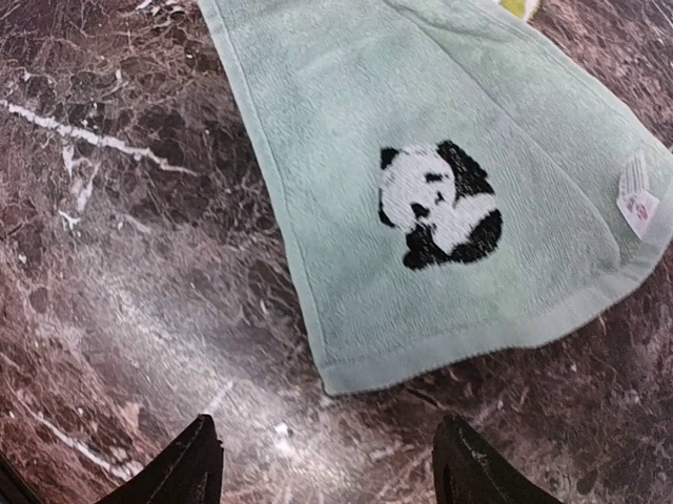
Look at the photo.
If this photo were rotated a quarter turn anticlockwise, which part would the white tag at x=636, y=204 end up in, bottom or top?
Top
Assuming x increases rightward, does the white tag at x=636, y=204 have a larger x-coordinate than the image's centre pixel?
Yes
